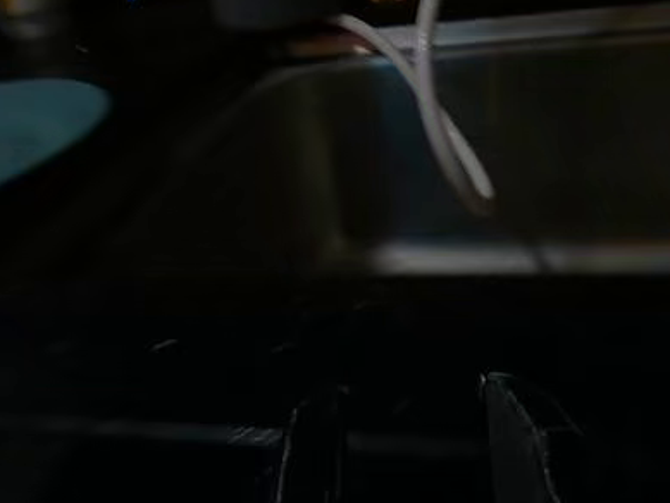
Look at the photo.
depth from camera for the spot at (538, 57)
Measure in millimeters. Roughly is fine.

519

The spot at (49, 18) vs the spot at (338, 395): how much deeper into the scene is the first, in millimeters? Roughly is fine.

613

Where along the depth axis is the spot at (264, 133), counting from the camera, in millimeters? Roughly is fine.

552

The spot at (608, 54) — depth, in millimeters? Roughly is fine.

504

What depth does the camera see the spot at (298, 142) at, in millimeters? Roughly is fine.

578

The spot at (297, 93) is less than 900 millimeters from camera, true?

yep

